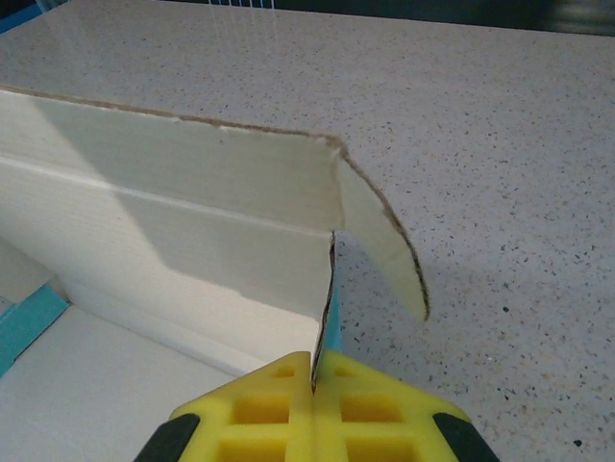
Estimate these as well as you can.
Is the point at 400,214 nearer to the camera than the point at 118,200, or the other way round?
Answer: The point at 118,200
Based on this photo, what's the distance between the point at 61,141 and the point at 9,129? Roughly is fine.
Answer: 2 centimetres
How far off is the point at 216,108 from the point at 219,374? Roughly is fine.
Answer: 28 centimetres
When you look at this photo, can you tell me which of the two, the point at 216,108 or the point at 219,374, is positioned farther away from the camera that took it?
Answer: The point at 216,108
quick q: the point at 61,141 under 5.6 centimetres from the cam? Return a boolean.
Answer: False
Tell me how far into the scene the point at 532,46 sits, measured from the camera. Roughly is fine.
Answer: 45 centimetres
